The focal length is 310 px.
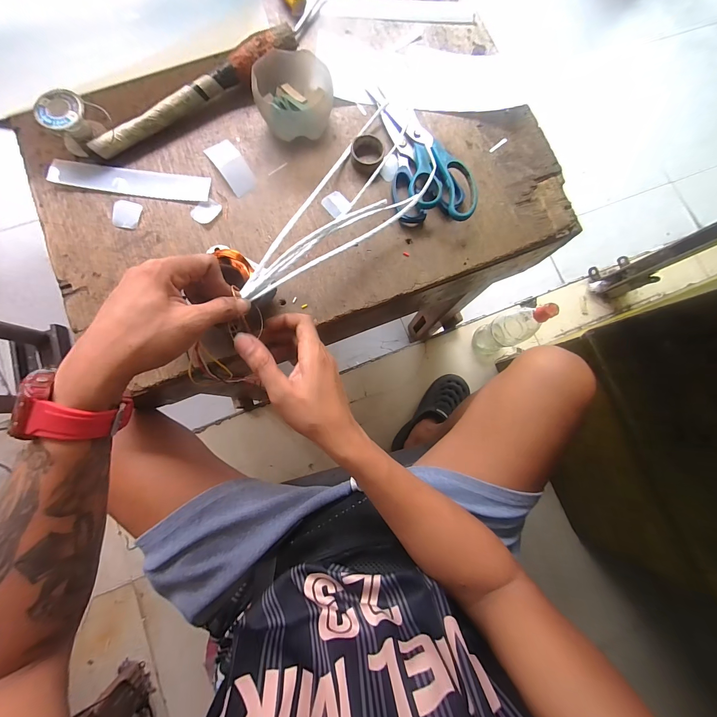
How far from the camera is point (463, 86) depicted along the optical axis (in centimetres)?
43.6

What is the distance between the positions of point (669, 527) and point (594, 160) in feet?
4.83

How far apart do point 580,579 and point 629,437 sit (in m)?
0.53

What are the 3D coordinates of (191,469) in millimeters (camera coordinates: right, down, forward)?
(-225, 149, 418)

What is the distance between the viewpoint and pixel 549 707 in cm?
21.7

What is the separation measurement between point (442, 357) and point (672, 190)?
124.6 cm

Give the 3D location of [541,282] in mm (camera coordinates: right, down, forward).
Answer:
(661, -275, 1127)

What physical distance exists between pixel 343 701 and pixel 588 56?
90.97 inches

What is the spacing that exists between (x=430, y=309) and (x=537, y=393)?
0.47 metres

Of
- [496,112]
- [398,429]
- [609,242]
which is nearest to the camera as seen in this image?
[496,112]

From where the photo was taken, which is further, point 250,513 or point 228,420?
point 228,420

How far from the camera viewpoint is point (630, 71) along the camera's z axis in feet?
4.69

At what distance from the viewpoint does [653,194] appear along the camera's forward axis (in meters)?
1.22

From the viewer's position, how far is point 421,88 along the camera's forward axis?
42.0 centimetres

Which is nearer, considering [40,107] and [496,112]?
[40,107]

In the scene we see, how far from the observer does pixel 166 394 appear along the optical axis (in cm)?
44.6

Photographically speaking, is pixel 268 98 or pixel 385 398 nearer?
pixel 268 98

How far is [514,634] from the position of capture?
263mm

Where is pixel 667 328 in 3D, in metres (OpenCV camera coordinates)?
(0.427, -0.042, 0.430)

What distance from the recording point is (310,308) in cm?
37.1

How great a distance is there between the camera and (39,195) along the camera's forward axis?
0.37m

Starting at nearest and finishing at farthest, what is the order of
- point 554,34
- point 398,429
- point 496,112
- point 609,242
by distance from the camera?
point 496,112, point 398,429, point 609,242, point 554,34

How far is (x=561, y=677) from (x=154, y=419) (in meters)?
0.50
